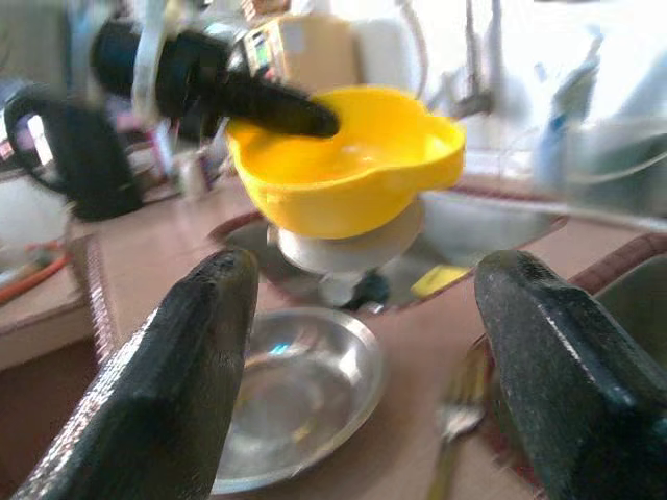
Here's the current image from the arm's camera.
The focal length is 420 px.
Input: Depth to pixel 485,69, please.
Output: Around 0.594 meters.
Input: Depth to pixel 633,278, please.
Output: Around 0.353 meters.
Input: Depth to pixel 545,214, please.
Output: Around 0.477 meters.
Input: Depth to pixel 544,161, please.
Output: Around 0.495 meters.
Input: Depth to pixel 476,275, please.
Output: Around 0.097 meters.
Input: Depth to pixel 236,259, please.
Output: Around 0.092 meters.
